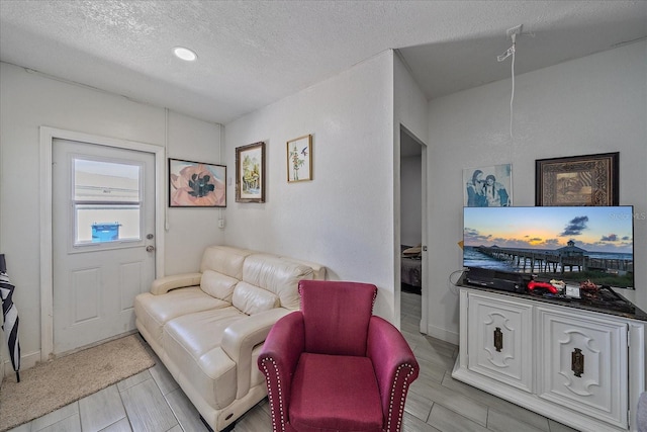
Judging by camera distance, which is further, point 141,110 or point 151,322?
point 141,110

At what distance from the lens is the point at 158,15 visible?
150 cm

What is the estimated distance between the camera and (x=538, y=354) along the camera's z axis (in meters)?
1.70

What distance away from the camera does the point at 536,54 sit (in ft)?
6.10

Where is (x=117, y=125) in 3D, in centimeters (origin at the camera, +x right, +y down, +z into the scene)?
(-221, -97, 259)

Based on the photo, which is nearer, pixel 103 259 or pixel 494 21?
pixel 494 21

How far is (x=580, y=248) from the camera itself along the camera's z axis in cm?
169

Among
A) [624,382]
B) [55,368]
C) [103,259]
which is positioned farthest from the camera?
[103,259]

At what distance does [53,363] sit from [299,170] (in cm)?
281

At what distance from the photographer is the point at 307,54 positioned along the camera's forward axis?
6.15 feet

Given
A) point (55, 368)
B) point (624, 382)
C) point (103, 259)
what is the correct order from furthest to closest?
point (103, 259), point (55, 368), point (624, 382)

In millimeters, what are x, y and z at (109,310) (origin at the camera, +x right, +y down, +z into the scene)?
(-2267, 997, 2555)

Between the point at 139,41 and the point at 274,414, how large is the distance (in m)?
2.56

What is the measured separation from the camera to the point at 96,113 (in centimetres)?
245

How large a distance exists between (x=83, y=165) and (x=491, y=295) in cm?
392

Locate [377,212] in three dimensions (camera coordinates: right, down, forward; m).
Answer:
(0.43, -0.02, 1.90)

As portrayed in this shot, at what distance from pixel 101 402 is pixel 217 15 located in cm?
275

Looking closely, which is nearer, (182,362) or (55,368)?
(182,362)

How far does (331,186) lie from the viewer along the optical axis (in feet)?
7.20

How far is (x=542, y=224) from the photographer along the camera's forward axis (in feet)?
5.90

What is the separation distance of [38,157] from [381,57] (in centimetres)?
309

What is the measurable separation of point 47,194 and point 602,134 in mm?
4639

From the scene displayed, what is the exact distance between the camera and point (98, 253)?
251 cm
